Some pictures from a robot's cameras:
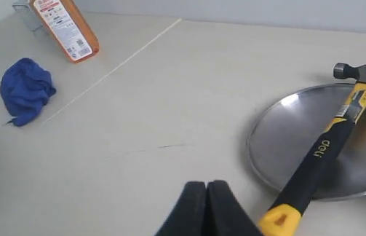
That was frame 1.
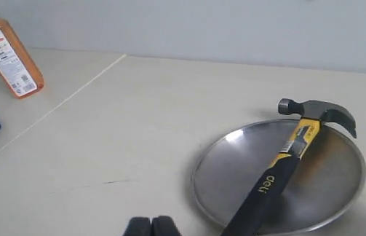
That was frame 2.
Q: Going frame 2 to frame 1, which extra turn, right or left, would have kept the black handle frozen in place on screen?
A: right
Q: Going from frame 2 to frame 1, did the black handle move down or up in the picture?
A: up
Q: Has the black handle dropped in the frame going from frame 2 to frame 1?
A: no
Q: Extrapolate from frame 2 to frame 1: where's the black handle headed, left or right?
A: right
